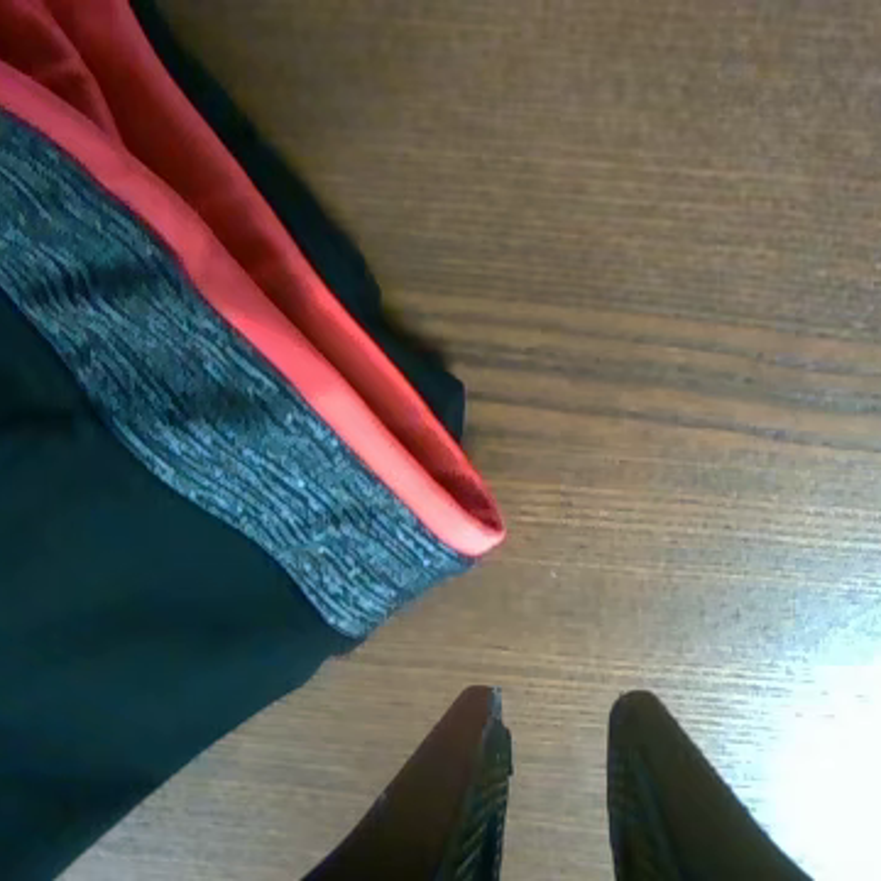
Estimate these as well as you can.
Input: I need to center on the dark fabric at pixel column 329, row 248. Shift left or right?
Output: left
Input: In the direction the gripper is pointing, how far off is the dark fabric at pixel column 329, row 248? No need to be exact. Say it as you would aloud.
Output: fourteen centimetres
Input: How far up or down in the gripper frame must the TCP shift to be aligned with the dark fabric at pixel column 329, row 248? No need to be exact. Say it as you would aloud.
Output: three centimetres up
